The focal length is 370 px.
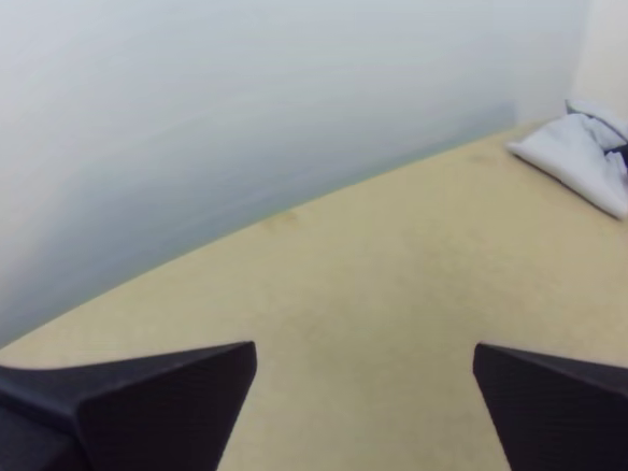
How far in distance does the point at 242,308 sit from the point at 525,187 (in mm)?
397

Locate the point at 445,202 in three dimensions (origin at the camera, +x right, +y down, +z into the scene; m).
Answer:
(0.160, -0.042, 0.434)

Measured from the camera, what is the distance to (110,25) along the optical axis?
315mm

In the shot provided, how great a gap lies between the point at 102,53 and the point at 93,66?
1.8cm

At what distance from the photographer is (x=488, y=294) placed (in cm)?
33.1

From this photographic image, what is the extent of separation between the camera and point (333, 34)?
17.91 inches

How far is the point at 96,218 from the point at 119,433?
1.560 feet

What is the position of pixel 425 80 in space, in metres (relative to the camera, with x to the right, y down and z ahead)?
(0.182, -0.269, 0.575)

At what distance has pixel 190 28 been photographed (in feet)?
1.203

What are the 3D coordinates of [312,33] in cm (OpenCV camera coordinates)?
(-1.0, -26.7, 44.1)

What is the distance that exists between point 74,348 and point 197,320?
0.149m

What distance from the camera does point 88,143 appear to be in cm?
38.4

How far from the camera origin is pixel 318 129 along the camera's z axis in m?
0.543

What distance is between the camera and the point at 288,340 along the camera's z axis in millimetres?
317

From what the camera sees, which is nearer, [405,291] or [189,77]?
[405,291]

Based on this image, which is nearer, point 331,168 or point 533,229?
point 533,229

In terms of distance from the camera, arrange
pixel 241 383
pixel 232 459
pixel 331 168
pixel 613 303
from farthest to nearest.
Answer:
1. pixel 331 168
2. pixel 613 303
3. pixel 232 459
4. pixel 241 383

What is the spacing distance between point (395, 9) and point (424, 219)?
1.058ft

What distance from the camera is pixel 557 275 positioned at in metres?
0.338

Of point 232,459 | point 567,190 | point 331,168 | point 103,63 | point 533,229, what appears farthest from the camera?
point 331,168

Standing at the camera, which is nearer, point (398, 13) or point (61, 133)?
point (61, 133)

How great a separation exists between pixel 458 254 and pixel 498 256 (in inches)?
1.82

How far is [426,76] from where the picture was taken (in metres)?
0.571
